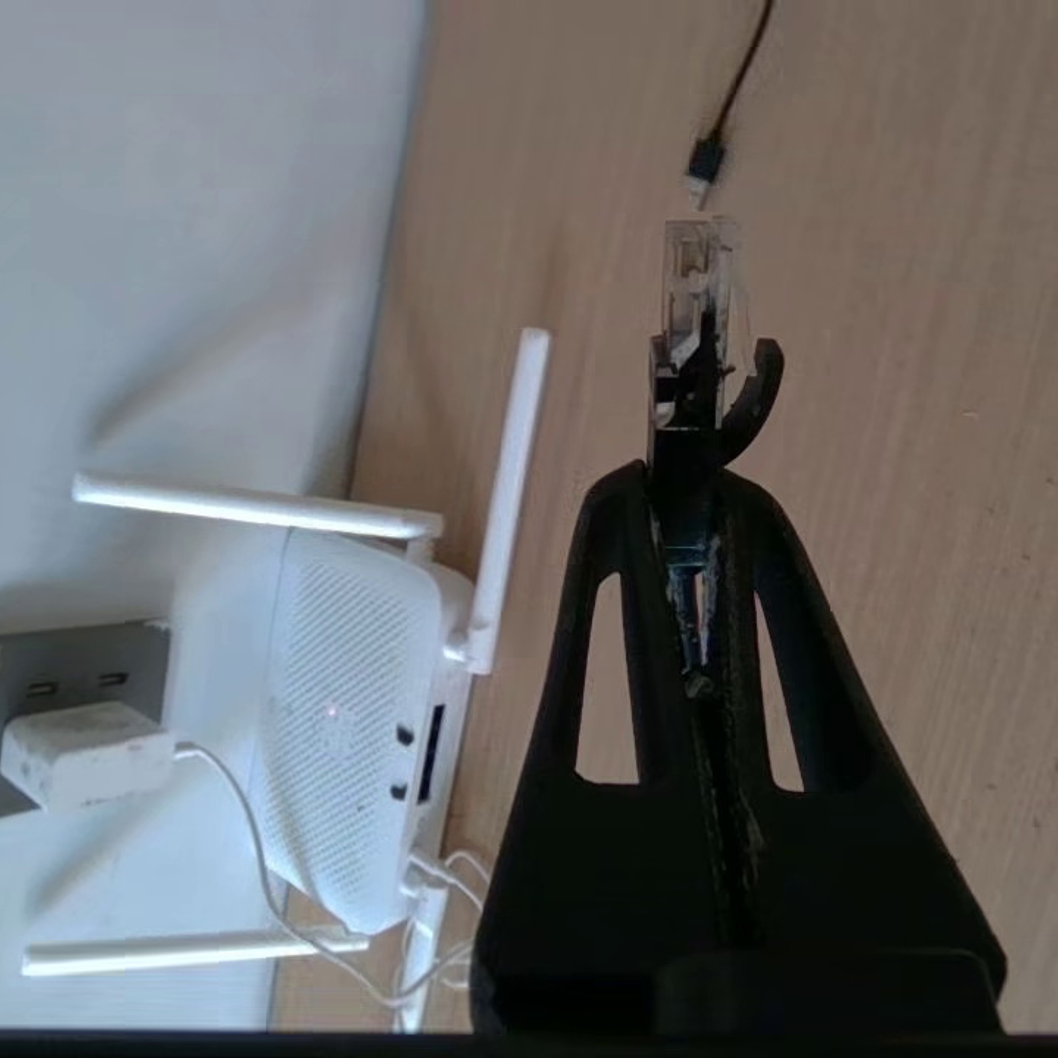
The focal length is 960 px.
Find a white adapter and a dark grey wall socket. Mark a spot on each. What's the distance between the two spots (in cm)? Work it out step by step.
White adapter: pixel (87, 754), depth ~ 41.8 cm
Dark grey wall socket: pixel (66, 660), depth ~ 43.1 cm
Difference in the image plane ~ 4.3 cm
Depth difference = 43.1 - 41.8 = 1.3 cm
Total distance = sqrt(difference in the image plane**2 + depth difference**2) = sqrt(4.3**2 + 1.3**2) = 4.5 cm
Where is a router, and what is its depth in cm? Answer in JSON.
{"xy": [347, 735], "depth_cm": 54.4}
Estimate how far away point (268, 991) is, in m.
0.592
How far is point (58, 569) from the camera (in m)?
0.422
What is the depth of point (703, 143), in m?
0.446
